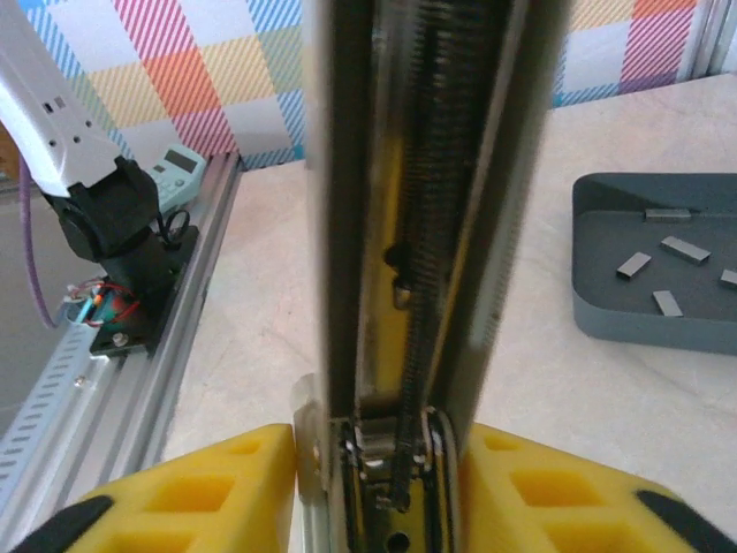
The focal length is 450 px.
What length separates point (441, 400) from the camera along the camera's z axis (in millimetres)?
75

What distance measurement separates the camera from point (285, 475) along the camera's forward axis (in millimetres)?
84

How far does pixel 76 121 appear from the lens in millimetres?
376

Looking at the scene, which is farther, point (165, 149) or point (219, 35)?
point (165, 149)

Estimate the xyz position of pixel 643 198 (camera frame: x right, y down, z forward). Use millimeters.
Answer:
(272, -77, 436)

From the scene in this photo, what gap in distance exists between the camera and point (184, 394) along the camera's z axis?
15.39 inches

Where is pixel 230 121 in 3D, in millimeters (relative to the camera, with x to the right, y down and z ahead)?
(-208, -246, 710)

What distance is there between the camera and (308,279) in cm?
47.2

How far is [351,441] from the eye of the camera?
0.08m

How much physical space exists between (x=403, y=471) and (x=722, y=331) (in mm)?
323

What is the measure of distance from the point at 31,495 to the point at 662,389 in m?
0.47

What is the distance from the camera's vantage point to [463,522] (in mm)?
80

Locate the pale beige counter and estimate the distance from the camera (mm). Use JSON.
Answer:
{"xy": [542, 392], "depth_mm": 327}

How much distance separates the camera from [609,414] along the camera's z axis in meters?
0.31

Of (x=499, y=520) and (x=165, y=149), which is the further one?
(x=165, y=149)

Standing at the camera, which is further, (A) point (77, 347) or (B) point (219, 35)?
(B) point (219, 35)

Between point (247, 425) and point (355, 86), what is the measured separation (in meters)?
0.35

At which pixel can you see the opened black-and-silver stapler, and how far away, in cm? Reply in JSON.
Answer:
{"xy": [403, 230], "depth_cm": 6.1}

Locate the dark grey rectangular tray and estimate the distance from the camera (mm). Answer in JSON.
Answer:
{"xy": [646, 325], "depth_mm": 316}

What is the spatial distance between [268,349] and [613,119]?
1.727 ft
